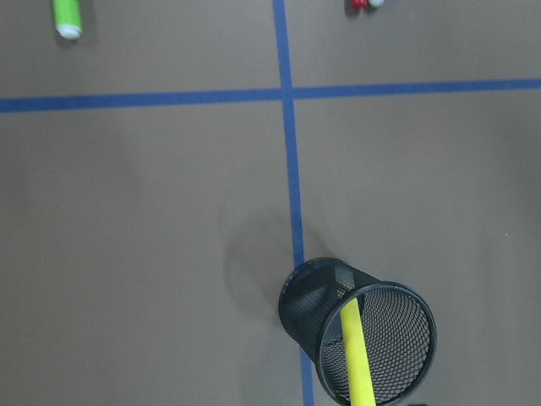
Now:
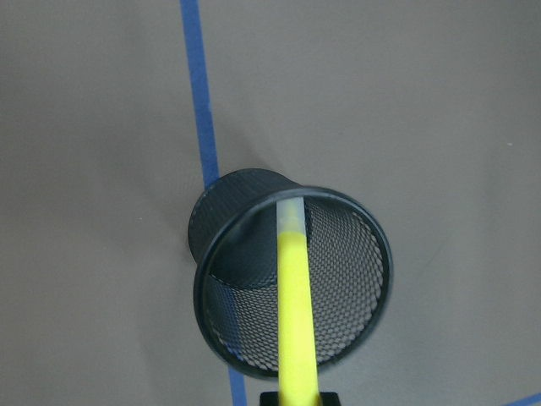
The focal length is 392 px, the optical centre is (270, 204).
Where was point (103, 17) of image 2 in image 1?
[236, 156]
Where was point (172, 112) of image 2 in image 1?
[274, 218]
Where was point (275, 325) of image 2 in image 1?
[347, 375]
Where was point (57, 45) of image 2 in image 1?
[205, 174]
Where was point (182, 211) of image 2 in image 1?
[275, 287]
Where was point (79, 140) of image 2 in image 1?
[212, 237]
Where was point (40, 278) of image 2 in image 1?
[174, 335]
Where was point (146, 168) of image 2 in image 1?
[254, 256]
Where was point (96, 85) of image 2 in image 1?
[227, 200]
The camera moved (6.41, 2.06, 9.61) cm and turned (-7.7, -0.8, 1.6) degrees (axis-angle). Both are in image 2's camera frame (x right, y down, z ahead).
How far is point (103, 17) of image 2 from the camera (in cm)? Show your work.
Match in image 1: (236, 156)
Lens distortion: small
Corrected for the turn = (236, 156) rotated by (7.7, 0.8, -1.6) degrees = (239, 102)
Parallax in x = 239 - 103 = 136 px
Pixels from centre = 239 - 270 = -31 px
Depth = (focal length · move right - pixels from centre · move ahead) / parallax = (392 · 6.41 - (-31) · 9.61) / 136 = (2512.72 - (-297.91)) / 136 = 2810.63 / 136 = 20.7 cm
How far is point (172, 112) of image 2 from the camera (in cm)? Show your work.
Match in image 1: (274, 218)
Lens distortion: small
Corrected for the turn = (274, 218) rotated by (7.7, 0.8, -1.6) degrees = (279, 165)
Parallax in x = 279 - 172 = 107 px
Pixels from centre = 279 - 270 = 9 px
Depth = (focal length · move right - pixels from centre · move ahead) / parallax = (392 · 6.41 - 9 · 9.61) / 107 = (2512.72 - 86.49) / 107 = 2426.23 / 107 = 22.7 cm
